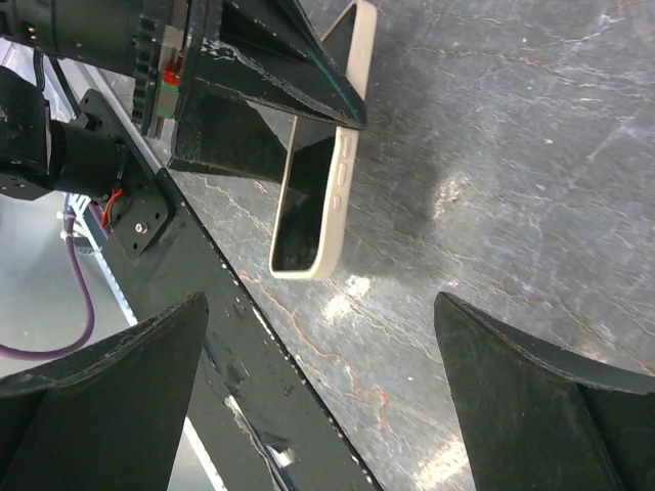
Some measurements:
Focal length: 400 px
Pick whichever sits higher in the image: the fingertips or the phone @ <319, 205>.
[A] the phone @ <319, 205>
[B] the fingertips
A

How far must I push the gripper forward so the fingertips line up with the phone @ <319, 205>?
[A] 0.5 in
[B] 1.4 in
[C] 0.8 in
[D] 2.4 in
D

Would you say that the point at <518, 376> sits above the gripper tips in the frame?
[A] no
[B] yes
A

